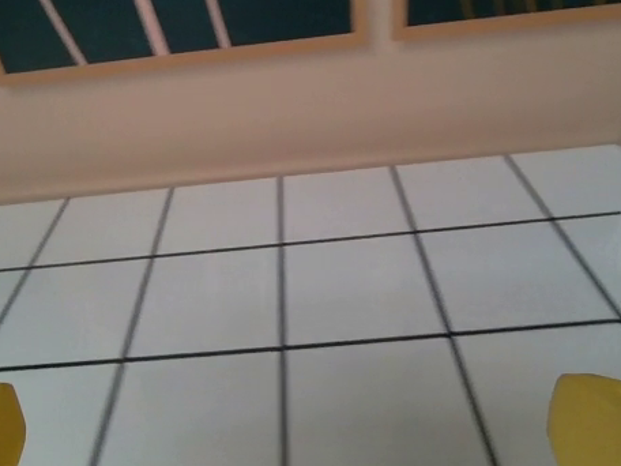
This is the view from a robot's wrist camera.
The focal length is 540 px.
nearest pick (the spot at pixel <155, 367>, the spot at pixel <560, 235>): spot at pixel <155, 367>
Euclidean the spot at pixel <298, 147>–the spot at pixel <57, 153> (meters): 0.230
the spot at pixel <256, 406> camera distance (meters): 0.298
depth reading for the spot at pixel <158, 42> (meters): 0.441
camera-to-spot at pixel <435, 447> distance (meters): 0.274
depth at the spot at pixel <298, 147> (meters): 0.499
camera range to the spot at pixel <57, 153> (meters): 0.494
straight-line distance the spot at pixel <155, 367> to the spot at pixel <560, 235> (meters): 0.291
